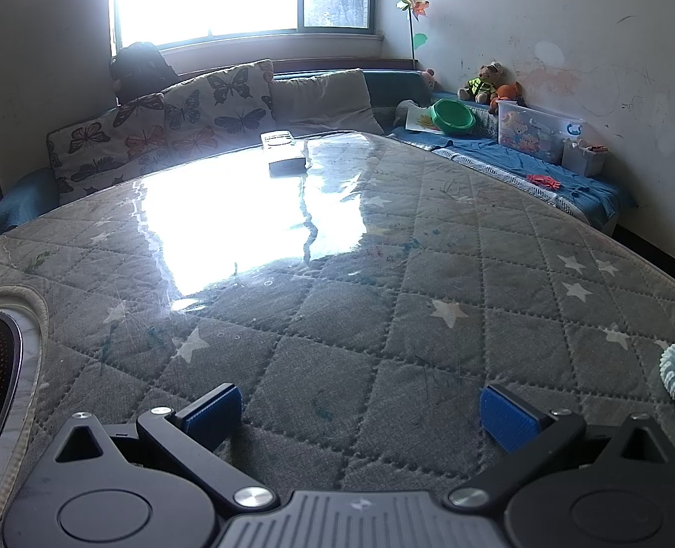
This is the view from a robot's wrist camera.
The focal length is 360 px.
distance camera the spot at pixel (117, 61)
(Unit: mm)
Somewhere near 1371mm.
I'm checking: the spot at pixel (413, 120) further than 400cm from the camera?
no
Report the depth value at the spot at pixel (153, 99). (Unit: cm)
The depth is 145.3cm.
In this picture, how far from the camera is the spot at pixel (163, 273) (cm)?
Estimated at 22.7cm.
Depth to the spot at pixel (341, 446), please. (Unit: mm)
The spot at pixel (341, 446) sits about 123mm away.
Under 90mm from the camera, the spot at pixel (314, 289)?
no
